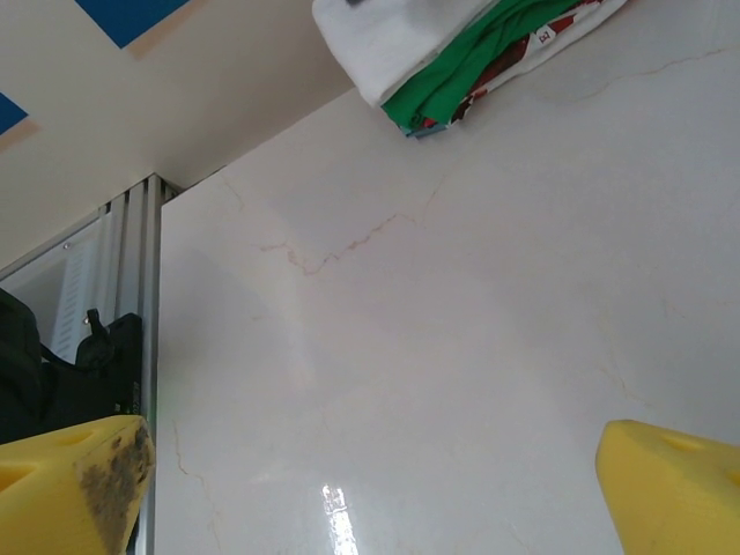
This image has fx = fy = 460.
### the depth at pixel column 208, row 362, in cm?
Somewhere near 35.6 centimetres.

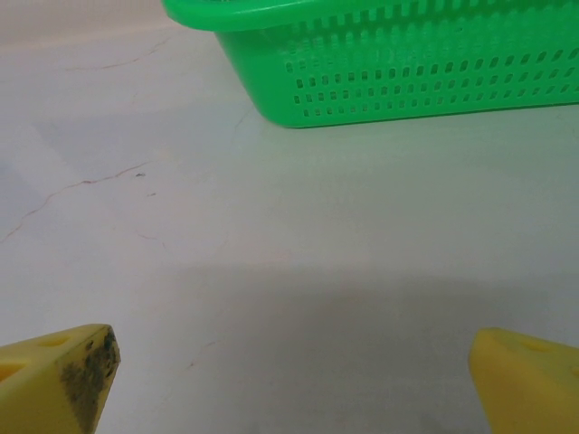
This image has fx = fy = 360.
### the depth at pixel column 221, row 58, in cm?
Somewhere near 32.8 centimetres.

